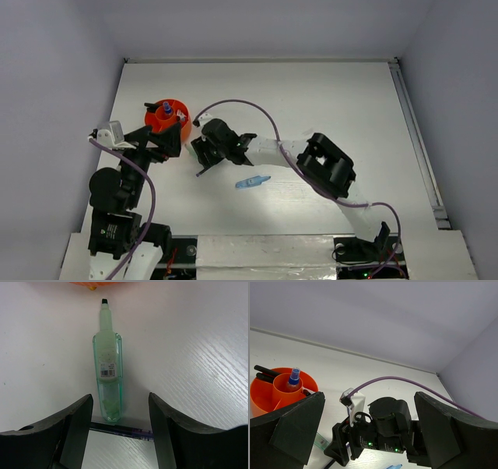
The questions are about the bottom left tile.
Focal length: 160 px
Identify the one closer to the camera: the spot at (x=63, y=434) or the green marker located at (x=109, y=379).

The spot at (x=63, y=434).

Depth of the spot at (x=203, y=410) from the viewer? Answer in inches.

5.6 in.

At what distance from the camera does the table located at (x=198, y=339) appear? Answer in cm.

13.9 cm.

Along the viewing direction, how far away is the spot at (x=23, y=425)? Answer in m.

0.182 m.

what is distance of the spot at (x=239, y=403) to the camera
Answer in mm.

135 mm.

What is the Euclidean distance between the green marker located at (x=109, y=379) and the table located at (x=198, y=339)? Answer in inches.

3.4 in.

